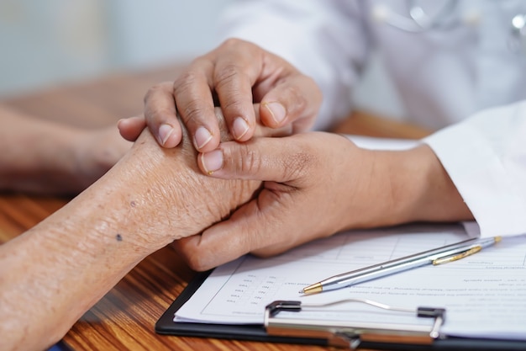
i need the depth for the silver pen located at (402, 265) The depth is 63.1 centimeters.
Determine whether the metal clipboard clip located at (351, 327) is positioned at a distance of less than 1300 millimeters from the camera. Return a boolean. True
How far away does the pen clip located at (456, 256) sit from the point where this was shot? Roughly 64.4 centimeters.
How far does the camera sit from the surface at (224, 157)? I'd say 62.7 centimeters.
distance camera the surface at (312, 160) Maybe 64.2 centimeters.
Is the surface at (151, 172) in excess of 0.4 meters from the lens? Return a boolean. True
